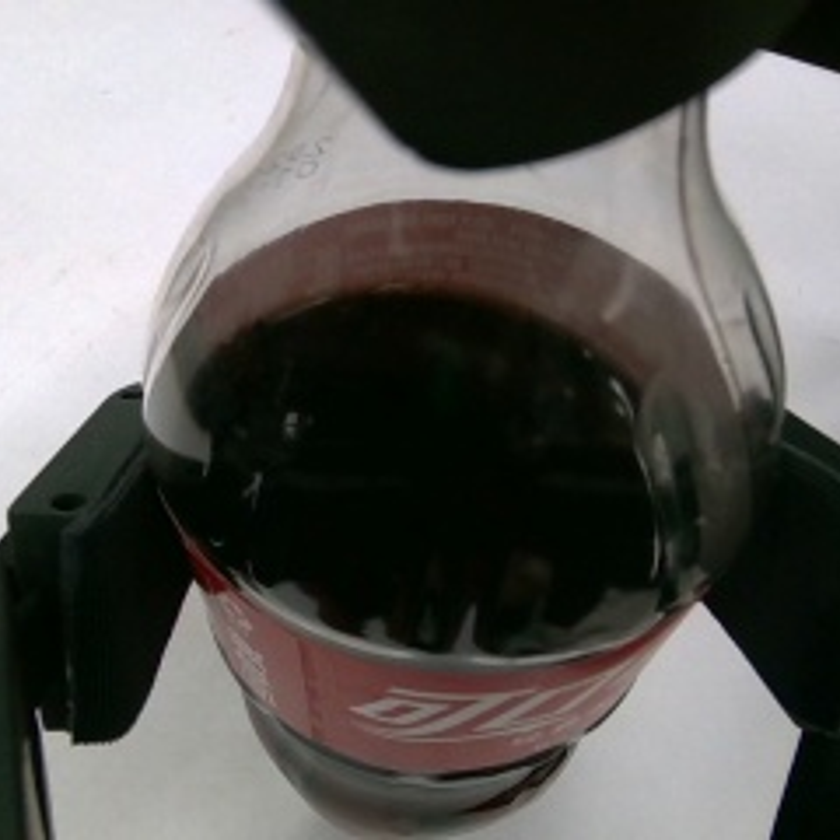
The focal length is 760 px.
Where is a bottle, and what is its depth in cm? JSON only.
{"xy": [463, 358], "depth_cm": 6.6}
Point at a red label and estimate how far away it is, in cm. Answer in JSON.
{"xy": [418, 719], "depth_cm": 8.2}
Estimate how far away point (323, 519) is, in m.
0.070
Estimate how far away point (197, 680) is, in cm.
19.3
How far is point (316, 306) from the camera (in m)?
0.068
